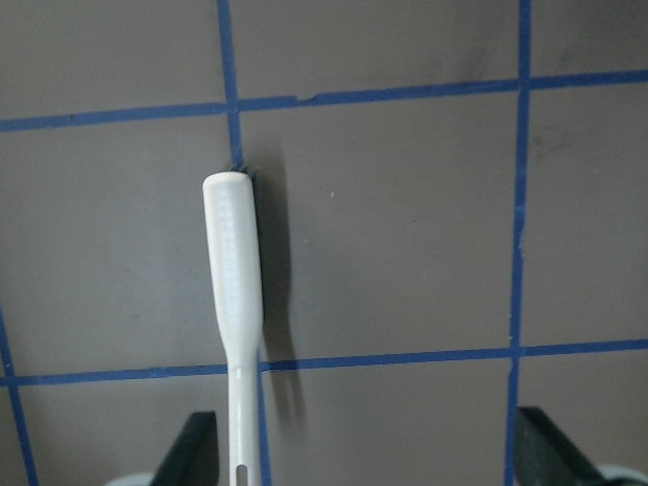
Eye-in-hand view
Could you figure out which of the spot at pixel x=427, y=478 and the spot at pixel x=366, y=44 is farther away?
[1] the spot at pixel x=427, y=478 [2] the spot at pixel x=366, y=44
1
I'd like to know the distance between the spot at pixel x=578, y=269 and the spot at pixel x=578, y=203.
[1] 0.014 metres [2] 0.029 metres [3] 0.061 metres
3
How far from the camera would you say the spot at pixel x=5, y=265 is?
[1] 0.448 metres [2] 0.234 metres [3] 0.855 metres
1
